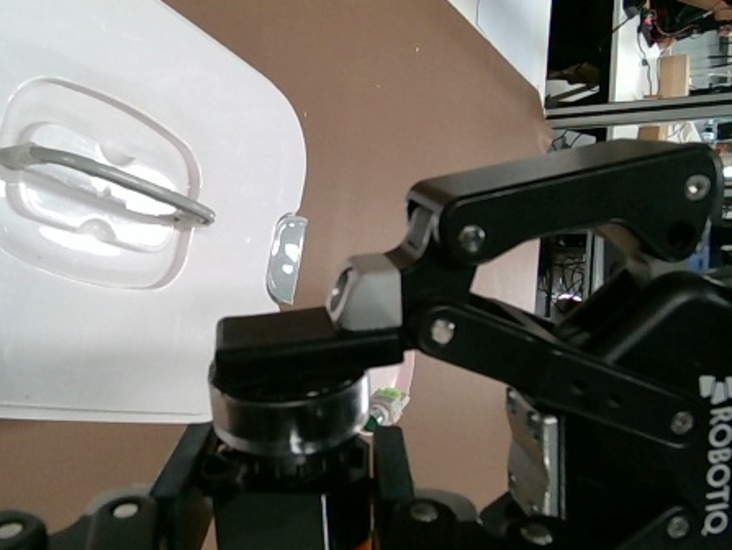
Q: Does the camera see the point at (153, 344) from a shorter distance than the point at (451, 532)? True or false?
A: false
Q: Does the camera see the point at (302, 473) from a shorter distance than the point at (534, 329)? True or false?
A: true
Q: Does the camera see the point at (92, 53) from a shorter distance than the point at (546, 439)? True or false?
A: false
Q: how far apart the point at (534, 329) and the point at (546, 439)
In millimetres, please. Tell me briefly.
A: Straight-line distance, the point at (534, 329) to the point at (546, 439): 26 millimeters.
